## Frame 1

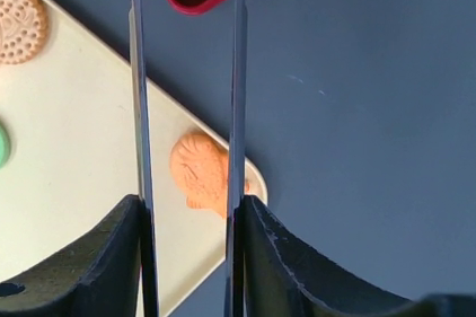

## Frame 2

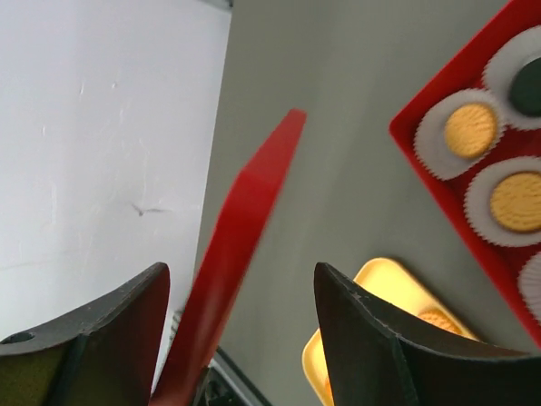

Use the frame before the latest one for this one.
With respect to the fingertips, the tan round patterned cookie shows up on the left side of the frame.
